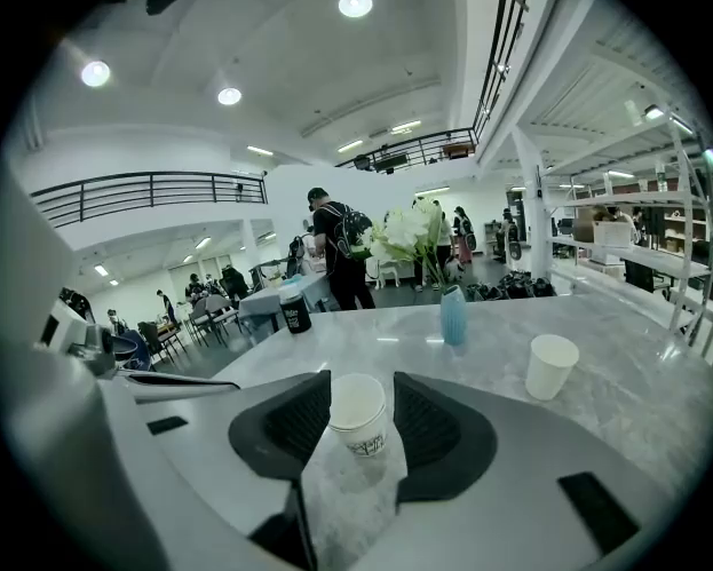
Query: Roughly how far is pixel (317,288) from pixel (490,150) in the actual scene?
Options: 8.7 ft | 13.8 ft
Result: 13.8 ft
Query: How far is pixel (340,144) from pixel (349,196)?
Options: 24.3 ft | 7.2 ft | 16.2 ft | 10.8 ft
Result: 10.8 ft
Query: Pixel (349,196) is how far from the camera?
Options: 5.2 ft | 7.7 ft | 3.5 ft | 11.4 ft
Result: 11.4 ft
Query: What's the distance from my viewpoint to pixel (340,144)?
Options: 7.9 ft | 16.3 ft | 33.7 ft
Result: 16.3 ft
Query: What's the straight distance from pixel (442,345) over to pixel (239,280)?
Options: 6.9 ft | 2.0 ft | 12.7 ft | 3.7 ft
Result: 12.7 ft
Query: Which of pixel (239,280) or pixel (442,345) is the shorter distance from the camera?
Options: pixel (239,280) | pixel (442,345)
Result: pixel (442,345)
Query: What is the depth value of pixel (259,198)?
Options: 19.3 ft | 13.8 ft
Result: 13.8 ft
